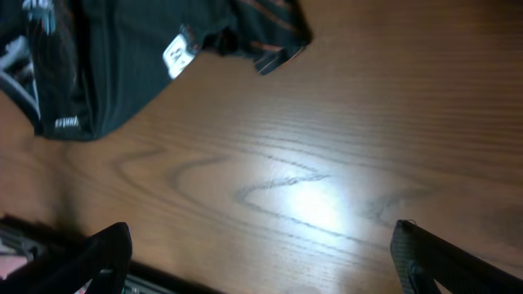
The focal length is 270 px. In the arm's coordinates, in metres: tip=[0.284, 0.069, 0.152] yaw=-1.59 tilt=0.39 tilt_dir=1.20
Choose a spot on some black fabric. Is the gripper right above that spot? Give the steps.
Black fabric: at (100, 40)
Where the gripper would land: (325, 134)
Offset right in the image ≈ -0.266 m
Offset up in the image ≈ 0.088 m
Image right, in the arm's axes = (cos(yaw), sin(yaw)) = (cos(-1.59), sin(-1.59)) = (-0.019, -1.000)
Image up, in the arm's axes = (-sin(yaw), cos(yaw)) = (1.000, -0.019)
Move = offset right × image right + offset up × image up = -0.266 × (-0.019, -1.000) + 0.088 × (1.000, -0.019) = (0.093, 0.264) m
Target = tip + move = (0.284, 0.069) + (0.093, 0.264) = (0.377, 0.333) m
Length of the move = √(0.093² + 0.264²) = 0.280 m
Lined up (within 0.02 m)? 0.280 ≥ 0.02, so no
